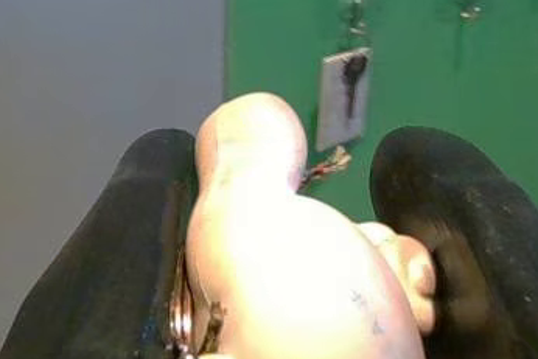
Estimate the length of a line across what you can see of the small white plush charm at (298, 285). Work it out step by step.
Actual size ≈ 2.8 cm
Edges: (191, 283), (433, 288)
Apparent size = √((433 - 191)² + (288 - 283)²) = 242 px
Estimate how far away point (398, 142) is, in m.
0.095
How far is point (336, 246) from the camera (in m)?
0.065
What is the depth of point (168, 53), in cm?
46.6
